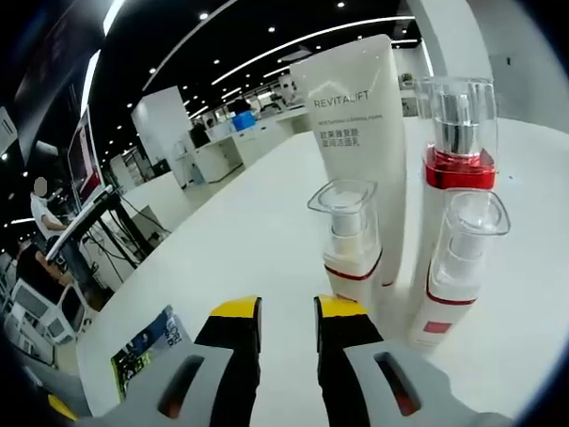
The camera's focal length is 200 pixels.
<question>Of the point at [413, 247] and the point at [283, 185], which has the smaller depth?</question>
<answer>The point at [413, 247]</answer>
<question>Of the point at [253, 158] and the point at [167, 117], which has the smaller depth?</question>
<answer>The point at [253, 158]</answer>
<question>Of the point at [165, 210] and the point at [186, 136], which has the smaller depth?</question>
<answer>The point at [165, 210]</answer>
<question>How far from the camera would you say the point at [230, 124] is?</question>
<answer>2.91 m</answer>
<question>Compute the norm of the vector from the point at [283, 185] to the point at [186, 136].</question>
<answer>3.84 m</answer>
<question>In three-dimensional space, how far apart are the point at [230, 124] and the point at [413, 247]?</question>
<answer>3.25 m</answer>
